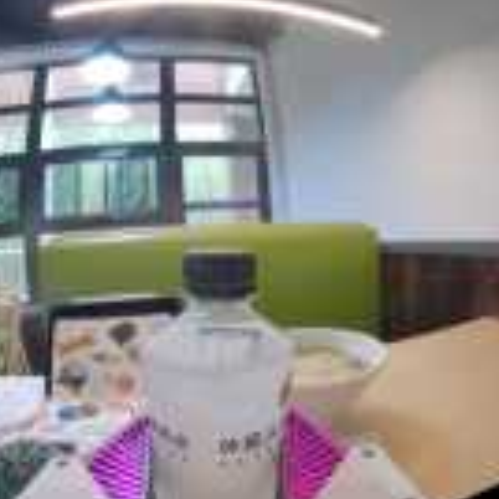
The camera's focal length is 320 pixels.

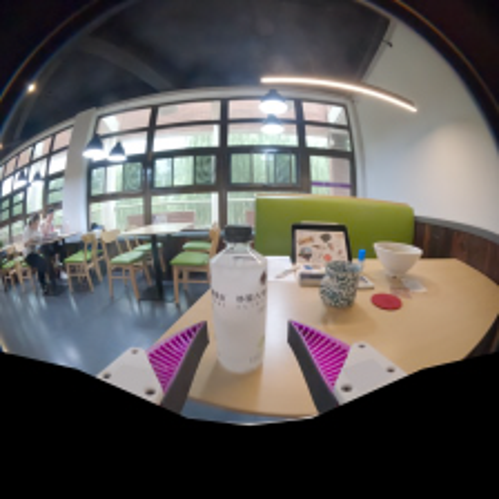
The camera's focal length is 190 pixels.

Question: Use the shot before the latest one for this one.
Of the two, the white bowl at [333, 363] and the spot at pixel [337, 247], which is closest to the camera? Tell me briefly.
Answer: Looks like the white bowl at [333, 363].

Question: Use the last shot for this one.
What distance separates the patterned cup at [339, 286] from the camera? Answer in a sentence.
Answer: I'd say 1.3 feet.

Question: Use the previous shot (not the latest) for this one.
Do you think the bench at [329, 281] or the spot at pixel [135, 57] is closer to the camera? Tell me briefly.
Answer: Closer: the bench at [329, 281]

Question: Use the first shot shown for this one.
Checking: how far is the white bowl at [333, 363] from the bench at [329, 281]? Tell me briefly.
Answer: Just about 2.8 feet.

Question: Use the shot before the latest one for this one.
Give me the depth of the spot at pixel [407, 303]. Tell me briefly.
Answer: Somewhere near 3.7 feet.

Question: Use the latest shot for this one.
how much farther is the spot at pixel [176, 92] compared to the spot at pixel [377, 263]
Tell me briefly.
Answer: by 5.5 feet

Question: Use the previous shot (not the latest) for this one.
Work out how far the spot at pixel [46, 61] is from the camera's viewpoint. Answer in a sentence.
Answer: The spot at pixel [46, 61] sits about 7.8 feet away.

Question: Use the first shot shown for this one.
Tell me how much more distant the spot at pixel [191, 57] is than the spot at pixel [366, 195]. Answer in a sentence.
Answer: It's 3.9 feet farther away.

